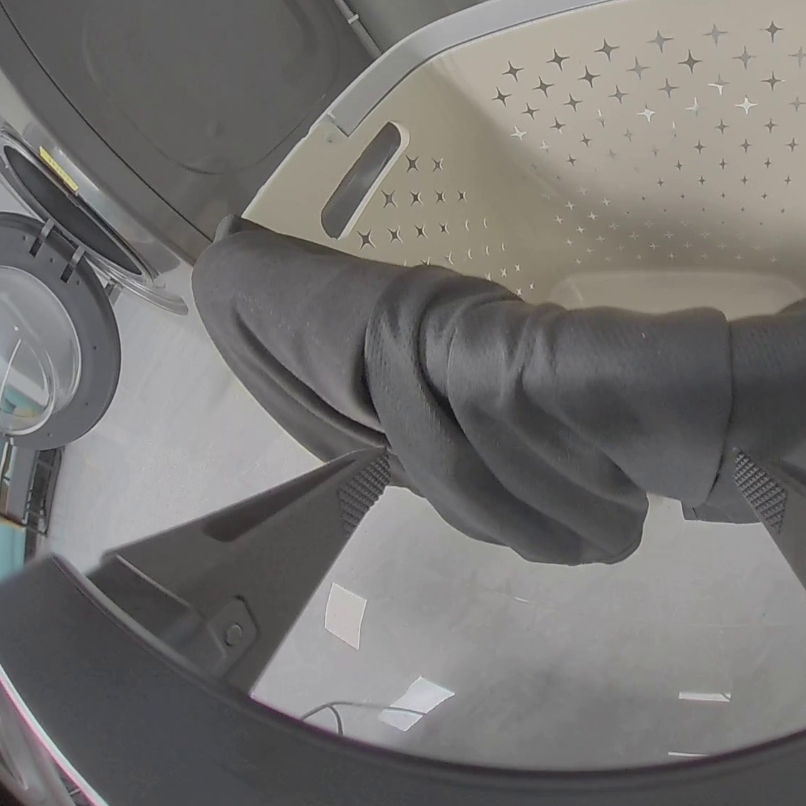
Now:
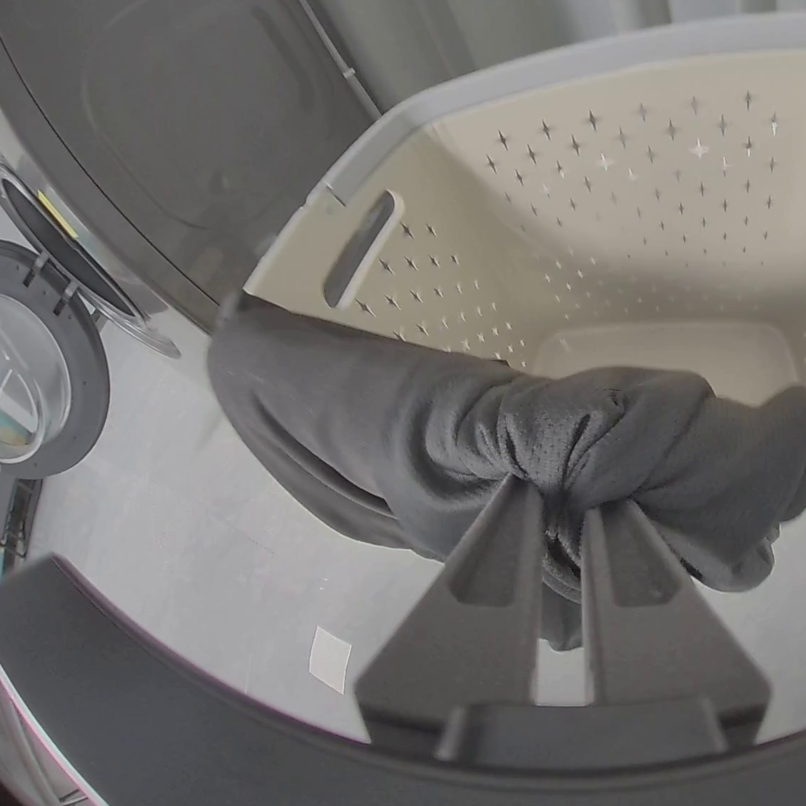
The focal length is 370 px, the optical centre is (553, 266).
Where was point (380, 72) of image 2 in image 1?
[384, 18]
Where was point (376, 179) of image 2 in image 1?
[381, 111]
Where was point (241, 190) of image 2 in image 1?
[243, 134]
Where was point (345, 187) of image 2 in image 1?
[348, 118]
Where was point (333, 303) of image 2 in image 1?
[333, 234]
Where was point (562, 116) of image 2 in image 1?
[575, 45]
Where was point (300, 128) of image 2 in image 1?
[304, 72]
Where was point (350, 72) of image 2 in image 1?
[354, 18]
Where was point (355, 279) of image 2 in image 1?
[357, 211]
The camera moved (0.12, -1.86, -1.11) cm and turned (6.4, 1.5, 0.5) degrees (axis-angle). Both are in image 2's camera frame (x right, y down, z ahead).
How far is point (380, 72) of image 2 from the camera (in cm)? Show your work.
Match in image 1: (384, 18)
Lens distortion: too large to triangulate
Estimated depth: about 56.9 cm
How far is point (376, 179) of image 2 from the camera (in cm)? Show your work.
Match in image 1: (381, 111)
Lens distortion: too large to triangulate
Estimated depth: about 28.1 cm
